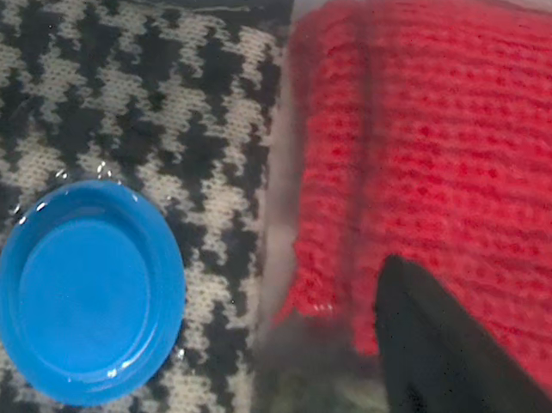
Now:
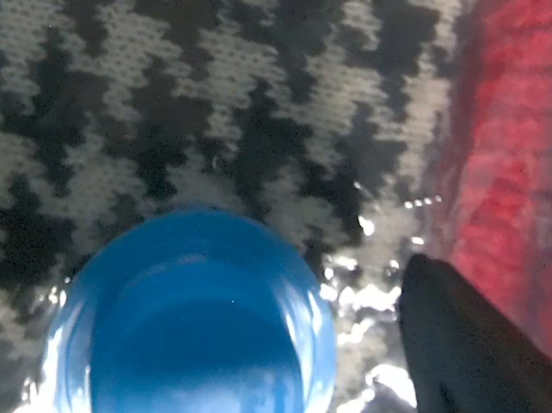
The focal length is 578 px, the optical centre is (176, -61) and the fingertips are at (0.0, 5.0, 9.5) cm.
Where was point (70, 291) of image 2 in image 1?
[14, 234]
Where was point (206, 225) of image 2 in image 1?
[100, 190]
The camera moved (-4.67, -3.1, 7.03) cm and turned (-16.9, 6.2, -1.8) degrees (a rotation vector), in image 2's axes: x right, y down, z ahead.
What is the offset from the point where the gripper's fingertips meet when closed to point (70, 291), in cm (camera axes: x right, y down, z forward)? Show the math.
Match in image 1: (14, 234)
Lens distortion: small
With the camera's turn undone = (14, 234) rotated by (16.9, -6.2, 1.8) degrees = (-43, 43)
Disparity in y = 43 - 291 = -248 px
Pixels from centre = 43 - (-61) = 104 px
Depth = (focal length * move down - pixels from centre * move ahead) / disparity = (578 * (-3.1) - 104 * 7.03) / (-248) = (-1791.8 - 731.12) / (-248) = -2522.92 / (-248) = 10.2 cm
Right of the camera: about -1.9 cm
Down from the camera: about 5.8 cm
From the fingertips = (right, down, depth) - fingertips = (-1.9, 5.8, 10.2) - (0.0, 5.0, 9.5) = (-1.9, 0.8, 0.7) cm
Would the fingertips close on that exact spot? yes
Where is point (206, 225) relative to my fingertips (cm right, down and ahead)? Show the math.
Match in image 1: (100, 190)
Lens distortion: small
With the camera's turn undone = (100, 190) rotated by (16.9, -6.2, 1.8) degrees = (38, 5)
Disparity in y = 5 - 225 = -220 px
Pixels from centre = 5 - (-61) = 66 px
Depth = (focal length * move down - pixels from centre * move ahead) / disparity = (578 * (-3.1) - 66 * 7.03) / (-220) = (-1791.8 - 463.98) / (-220) = -2255.78 / (-220) = 10.3 cm
Right of the camera: about 0.5 cm
Down from the camera: about 4.7 cm
From the fingertips = (right, down, depth) - fingertips = (0.5, 4.7, 10.3) - (0.0, 5.0, 9.5) = (0.5, -0.3, 0.8) cm
Would the fingertips close on that exact spot? maybe
